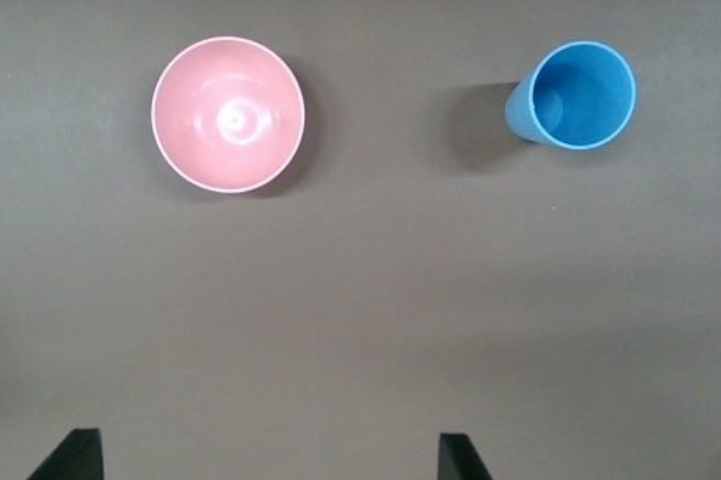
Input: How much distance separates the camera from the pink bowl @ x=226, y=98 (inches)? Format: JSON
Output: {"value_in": 21.2}
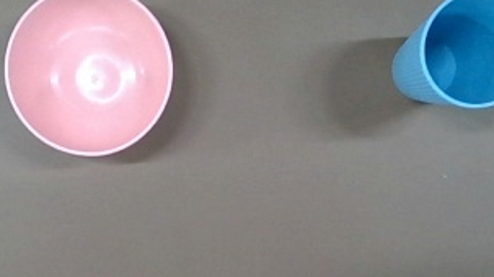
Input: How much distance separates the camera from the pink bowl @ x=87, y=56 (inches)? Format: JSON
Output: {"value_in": 21.4}
